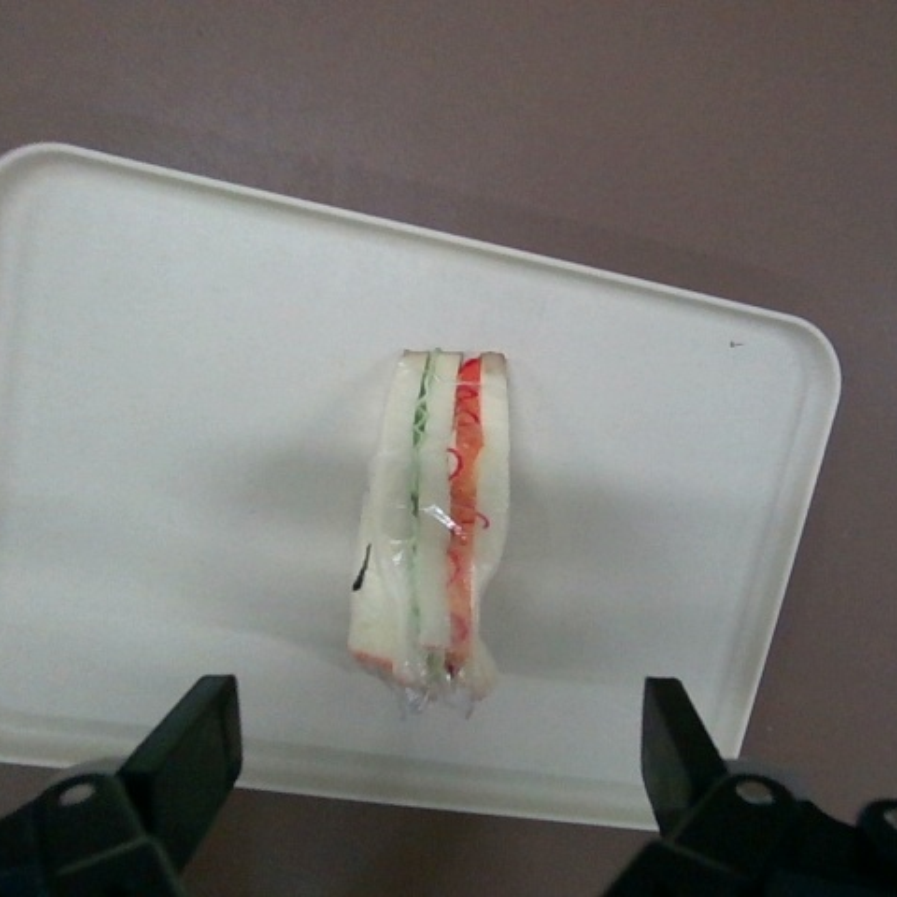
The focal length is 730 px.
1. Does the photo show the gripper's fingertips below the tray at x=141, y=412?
yes
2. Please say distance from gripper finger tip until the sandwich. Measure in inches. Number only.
4.5
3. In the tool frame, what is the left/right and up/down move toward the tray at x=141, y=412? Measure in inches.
left by 5.6 / up by 1.9
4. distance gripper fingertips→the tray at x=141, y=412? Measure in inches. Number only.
8.5
